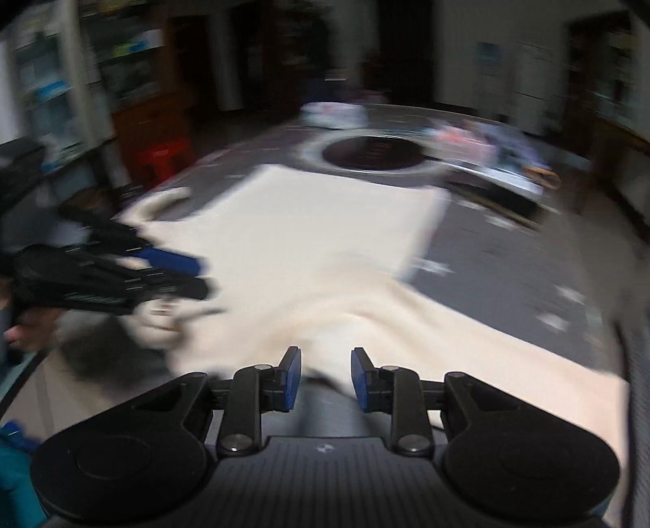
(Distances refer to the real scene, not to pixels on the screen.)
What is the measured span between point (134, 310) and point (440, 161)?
52.5cm

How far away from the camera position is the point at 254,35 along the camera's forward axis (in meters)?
3.312

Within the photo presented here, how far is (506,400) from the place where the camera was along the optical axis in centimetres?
6.6

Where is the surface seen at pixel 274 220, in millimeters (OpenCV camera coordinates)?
(-61, -73, 357)

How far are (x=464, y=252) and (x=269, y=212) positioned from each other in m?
0.238

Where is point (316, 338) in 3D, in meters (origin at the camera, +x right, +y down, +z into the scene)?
(-0.006, 0.042, 0.217)

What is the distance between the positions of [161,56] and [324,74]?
2.498 metres

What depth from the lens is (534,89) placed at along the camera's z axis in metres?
2.761

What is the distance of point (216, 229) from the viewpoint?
0.350m

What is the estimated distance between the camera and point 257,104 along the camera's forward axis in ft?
12.979

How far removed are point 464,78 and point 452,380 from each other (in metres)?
5.061

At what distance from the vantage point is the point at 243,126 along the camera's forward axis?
3712 mm

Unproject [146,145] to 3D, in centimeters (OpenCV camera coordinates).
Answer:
(-130.3, -99.5, 176.6)

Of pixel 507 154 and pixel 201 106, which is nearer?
pixel 507 154

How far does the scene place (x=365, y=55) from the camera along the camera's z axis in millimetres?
3574

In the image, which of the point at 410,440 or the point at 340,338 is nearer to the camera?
the point at 410,440

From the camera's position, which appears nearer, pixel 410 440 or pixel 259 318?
pixel 410 440

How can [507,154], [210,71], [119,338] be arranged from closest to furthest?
[119,338], [507,154], [210,71]

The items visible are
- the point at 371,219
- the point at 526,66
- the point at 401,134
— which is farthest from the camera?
the point at 526,66

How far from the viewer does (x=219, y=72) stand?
383.4cm

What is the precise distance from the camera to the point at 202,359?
0.713 feet

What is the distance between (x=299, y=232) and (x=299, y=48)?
427.8cm
